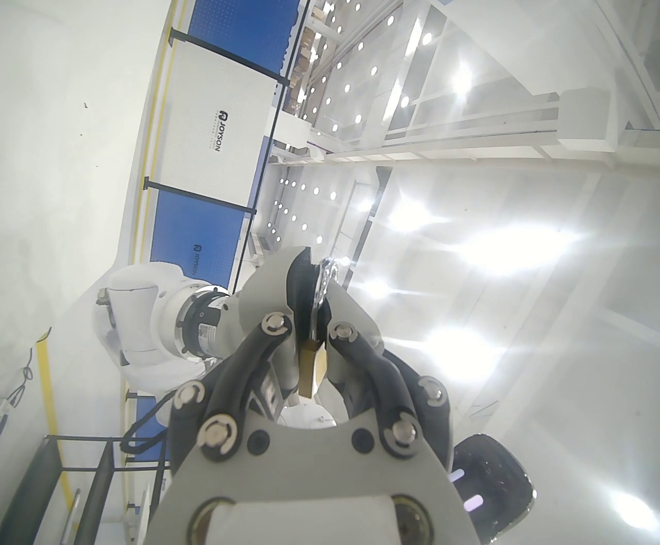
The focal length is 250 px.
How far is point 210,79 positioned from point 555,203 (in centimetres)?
546.0

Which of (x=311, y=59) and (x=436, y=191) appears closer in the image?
(x=436, y=191)

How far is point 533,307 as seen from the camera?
4.421m

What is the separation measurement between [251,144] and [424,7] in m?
3.924

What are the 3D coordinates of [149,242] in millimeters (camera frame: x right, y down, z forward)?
(-2034, -363, 2873)

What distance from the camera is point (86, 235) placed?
0.397m

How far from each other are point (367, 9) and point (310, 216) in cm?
446.5

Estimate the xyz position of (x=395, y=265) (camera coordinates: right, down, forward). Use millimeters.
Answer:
(1697, -186, 5527)

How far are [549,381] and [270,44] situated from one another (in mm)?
6719

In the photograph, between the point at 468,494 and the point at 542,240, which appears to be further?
the point at 542,240

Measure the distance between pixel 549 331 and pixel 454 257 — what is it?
215.6cm

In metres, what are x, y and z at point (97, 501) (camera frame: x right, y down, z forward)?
(-1.413, 1.444, 1.372)

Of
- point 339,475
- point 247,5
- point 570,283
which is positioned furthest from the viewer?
point 570,283

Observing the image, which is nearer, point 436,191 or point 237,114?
point 237,114

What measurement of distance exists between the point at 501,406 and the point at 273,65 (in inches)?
269.15

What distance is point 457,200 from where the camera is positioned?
4.813 m

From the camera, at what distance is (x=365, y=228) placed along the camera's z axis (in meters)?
5.728

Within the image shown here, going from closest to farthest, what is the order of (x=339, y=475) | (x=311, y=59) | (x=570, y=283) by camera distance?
1. (x=339, y=475)
2. (x=570, y=283)
3. (x=311, y=59)

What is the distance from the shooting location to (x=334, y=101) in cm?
594.1

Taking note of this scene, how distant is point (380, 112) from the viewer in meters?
4.872

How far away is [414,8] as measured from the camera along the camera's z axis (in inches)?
148.79

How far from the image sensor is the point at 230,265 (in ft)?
10.554

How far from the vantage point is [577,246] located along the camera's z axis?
13.061ft
